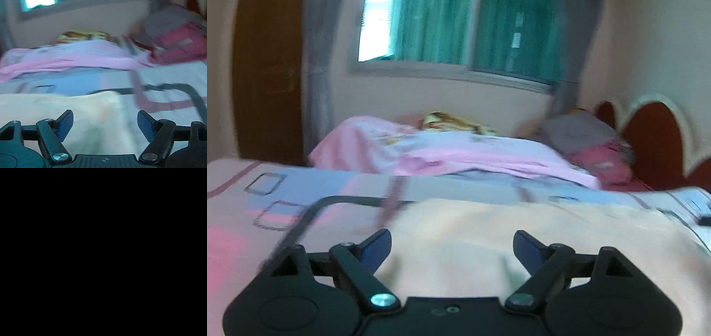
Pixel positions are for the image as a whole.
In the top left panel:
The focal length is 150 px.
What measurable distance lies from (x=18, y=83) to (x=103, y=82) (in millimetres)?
287

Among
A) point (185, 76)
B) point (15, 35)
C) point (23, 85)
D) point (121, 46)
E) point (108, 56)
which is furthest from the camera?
point (15, 35)

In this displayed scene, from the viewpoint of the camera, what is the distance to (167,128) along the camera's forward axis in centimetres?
8.2

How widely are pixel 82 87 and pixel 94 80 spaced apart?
0.127ft

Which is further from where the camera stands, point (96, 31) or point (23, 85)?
point (96, 31)

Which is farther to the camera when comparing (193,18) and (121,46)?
(121,46)

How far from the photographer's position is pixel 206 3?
0.996 metres

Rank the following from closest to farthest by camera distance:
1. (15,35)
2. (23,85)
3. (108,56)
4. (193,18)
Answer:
(23,85), (108,56), (193,18), (15,35)

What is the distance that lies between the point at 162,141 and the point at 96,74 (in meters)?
0.345

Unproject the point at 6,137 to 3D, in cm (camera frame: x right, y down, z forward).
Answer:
(-5.9, 3.3, 7.4)

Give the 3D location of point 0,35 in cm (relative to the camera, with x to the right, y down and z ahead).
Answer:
(-121.6, -55.1, 142.2)

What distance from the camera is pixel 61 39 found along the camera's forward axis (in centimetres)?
127.1

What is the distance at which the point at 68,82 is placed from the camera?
1.277 feet

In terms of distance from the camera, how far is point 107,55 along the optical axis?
603 mm

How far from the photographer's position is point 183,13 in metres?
1.057

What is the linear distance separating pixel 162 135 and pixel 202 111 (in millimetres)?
223

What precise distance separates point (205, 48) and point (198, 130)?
115.2cm

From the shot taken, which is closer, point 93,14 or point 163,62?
point 163,62

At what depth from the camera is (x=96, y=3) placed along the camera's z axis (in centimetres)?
147.2

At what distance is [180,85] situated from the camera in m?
0.309

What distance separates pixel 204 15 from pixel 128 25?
0.833 metres

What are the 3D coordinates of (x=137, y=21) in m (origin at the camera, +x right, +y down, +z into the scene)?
(0.375, -0.695, 1.556)

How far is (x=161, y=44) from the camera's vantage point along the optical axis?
1.028 m
